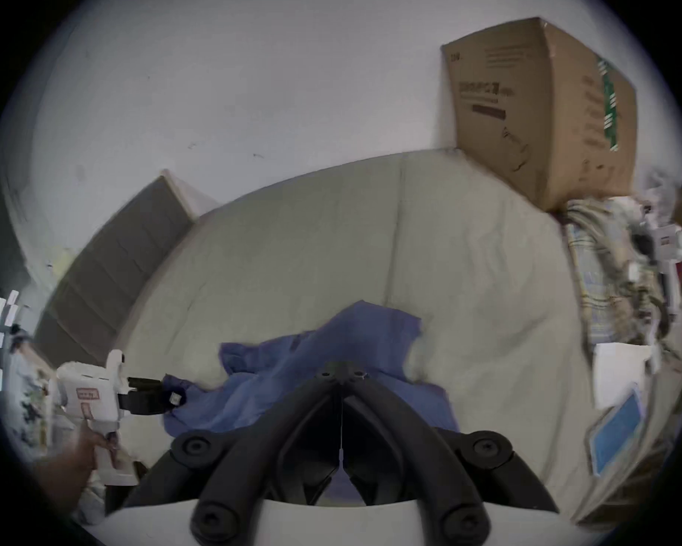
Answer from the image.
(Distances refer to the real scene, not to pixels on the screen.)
Query: Based on this photo, what's the distance between the spot at pixel (510, 357) and the spot at pixel (485, 296)?
Result: 10.1 cm
Query: Work out how far the spot at pixel (249, 235) is from the camera's viewpoint.
Result: 61.3 cm
Query: Depth to the spot at pixel (278, 366), please.
Result: 27.7 cm
Query: What is the distance between the camera and the spot at pixel (391, 265)?
Result: 36.3 cm
